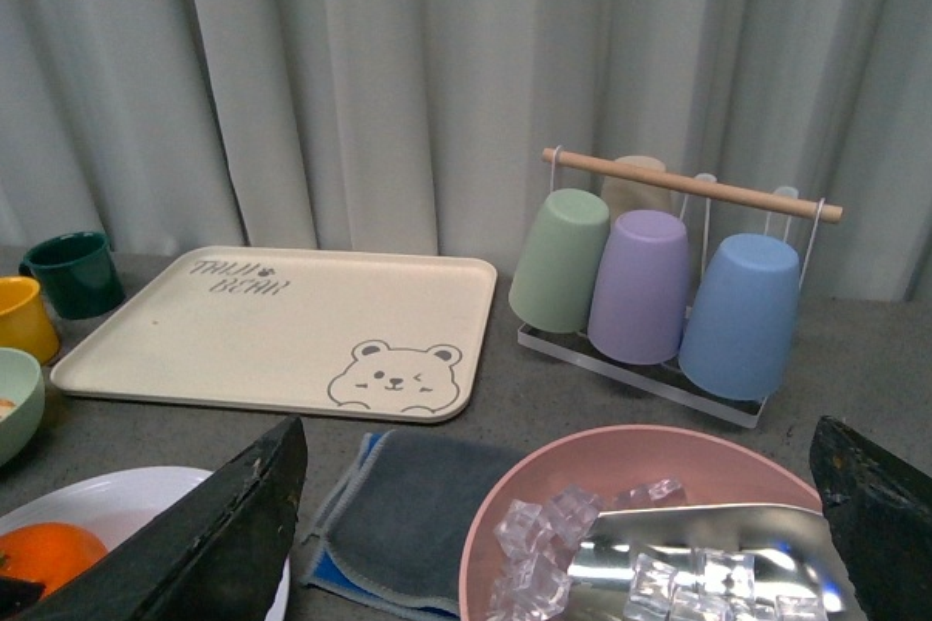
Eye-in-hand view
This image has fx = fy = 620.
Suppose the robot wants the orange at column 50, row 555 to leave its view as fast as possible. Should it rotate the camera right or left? right
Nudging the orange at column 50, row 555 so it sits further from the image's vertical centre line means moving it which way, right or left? left
